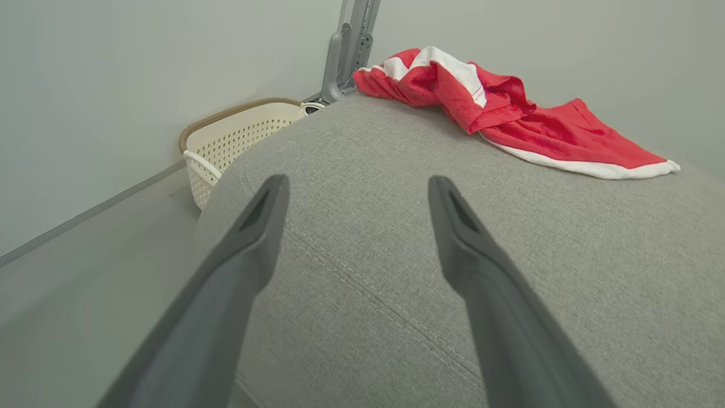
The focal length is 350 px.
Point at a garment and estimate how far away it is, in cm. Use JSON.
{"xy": [557, 137], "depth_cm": 37.3}
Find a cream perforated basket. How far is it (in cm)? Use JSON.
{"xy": [222, 135], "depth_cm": 65.8}
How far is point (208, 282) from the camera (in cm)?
6.9
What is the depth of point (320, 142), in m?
0.32
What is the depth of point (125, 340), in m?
0.42
